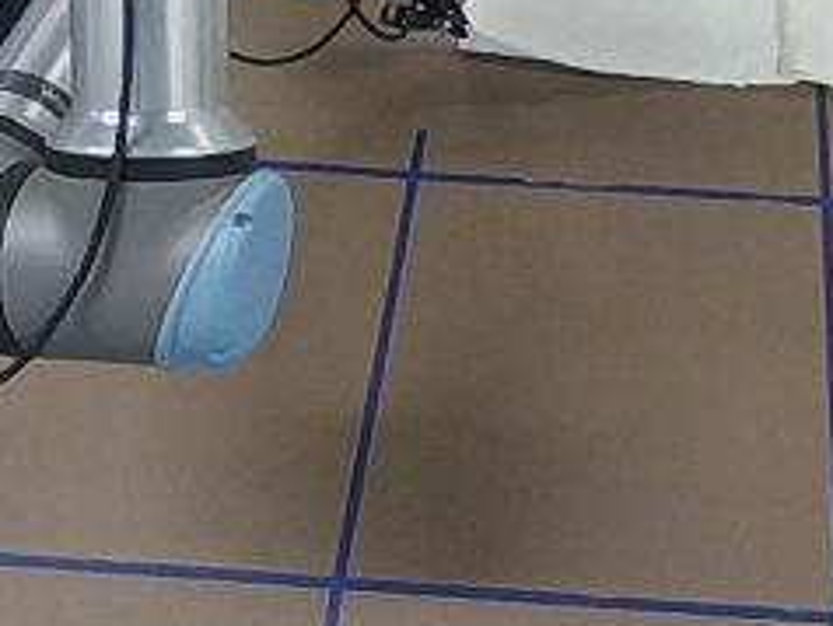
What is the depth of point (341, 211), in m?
1.231
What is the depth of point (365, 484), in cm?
107.5
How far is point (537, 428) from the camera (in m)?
1.105
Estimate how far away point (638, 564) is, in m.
1.033
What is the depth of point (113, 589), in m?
1.021
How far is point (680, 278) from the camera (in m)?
1.188
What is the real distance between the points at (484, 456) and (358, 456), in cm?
10.6
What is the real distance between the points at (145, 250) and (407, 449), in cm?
44.1
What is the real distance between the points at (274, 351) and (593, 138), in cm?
37.2
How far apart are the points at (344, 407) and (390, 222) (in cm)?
19.4
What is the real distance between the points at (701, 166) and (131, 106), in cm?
67.3
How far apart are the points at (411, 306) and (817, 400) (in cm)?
37.0
